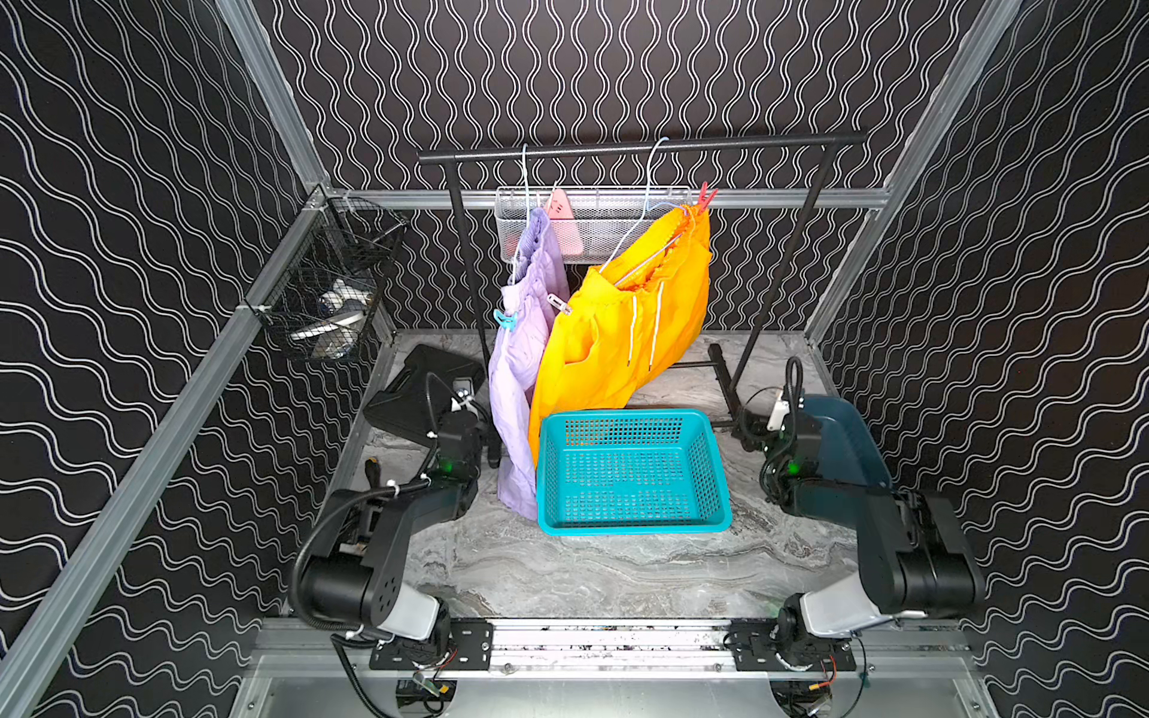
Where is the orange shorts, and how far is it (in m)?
(628, 324), 0.801 m
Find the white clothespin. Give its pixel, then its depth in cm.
(551, 298), 62.9 cm
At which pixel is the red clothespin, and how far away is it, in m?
(705, 200), 0.791 m
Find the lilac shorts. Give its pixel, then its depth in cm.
(513, 352), 62.7 cm
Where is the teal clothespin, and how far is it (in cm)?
(504, 321), 57.5 cm
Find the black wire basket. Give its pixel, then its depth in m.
(319, 306), 0.862 m
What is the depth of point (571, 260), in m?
0.93
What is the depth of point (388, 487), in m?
0.54
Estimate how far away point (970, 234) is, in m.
0.77
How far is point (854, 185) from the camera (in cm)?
94.5
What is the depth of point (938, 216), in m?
0.83
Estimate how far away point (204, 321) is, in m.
0.65
